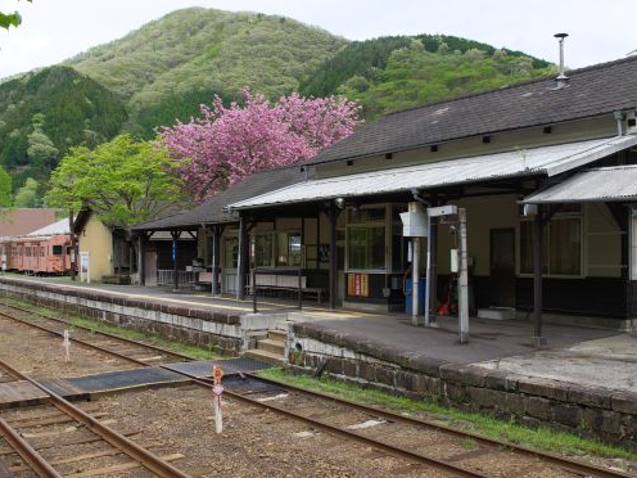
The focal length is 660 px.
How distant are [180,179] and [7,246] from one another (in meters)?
26.5

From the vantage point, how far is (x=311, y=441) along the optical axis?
768 cm

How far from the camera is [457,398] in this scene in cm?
883

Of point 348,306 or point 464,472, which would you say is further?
point 348,306

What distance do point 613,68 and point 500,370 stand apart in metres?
9.39

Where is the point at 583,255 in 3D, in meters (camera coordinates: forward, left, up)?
(12.82, -5.20, -0.31)

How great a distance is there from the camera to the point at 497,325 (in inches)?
511

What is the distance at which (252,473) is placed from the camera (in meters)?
6.53

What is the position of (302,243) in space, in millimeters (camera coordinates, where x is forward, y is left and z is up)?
(19487, 469, -131)

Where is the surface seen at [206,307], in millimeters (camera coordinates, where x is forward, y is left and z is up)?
(17350, 2935, -1796)

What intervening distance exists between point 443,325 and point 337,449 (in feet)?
20.0

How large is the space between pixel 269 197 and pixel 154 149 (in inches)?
616

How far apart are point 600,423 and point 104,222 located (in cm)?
2857

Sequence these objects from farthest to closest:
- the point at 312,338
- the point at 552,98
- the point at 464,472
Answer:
the point at 552,98 > the point at 312,338 > the point at 464,472

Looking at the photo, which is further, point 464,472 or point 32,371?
point 32,371

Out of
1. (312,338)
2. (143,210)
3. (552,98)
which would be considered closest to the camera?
(312,338)

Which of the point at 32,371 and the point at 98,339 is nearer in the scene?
the point at 32,371

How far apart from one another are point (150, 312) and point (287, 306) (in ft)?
12.9

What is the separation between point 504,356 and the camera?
31.8 ft

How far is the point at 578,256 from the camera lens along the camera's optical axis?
12.9 m

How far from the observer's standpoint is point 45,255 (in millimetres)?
43564

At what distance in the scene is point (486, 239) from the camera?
14729 mm

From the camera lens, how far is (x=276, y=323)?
46.8 feet
